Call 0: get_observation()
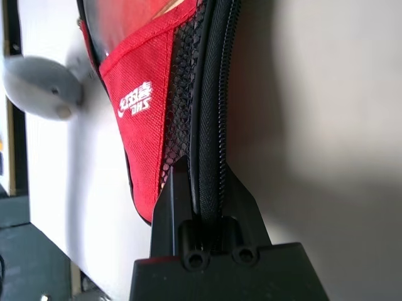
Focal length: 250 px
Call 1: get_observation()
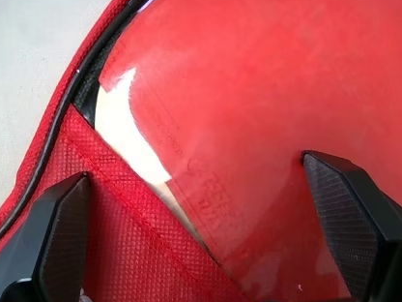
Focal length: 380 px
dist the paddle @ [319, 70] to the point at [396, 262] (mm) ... 72
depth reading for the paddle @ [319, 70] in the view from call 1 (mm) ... 131
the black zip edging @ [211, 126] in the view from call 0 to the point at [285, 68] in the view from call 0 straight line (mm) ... 55
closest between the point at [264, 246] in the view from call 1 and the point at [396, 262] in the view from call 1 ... point at [396, 262] in the view from call 1
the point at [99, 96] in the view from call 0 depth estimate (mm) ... 276
